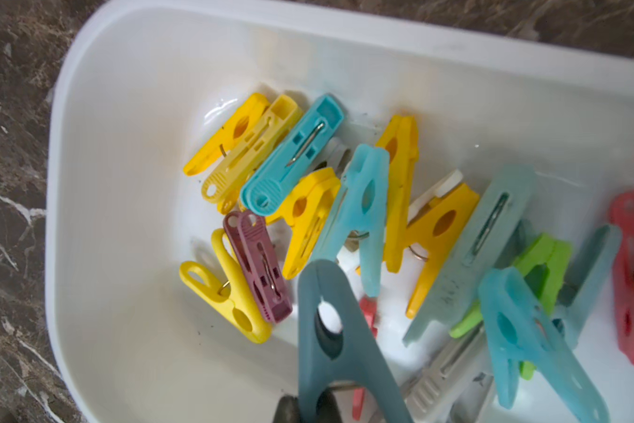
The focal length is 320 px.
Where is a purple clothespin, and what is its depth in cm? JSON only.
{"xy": [243, 225], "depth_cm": 14.3}
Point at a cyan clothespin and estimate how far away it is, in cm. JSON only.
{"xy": [522, 333], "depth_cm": 10.2}
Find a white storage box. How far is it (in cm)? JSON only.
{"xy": [143, 47], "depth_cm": 11.1}
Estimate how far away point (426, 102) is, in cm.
11.4
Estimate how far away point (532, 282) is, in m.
0.112
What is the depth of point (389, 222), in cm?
11.8
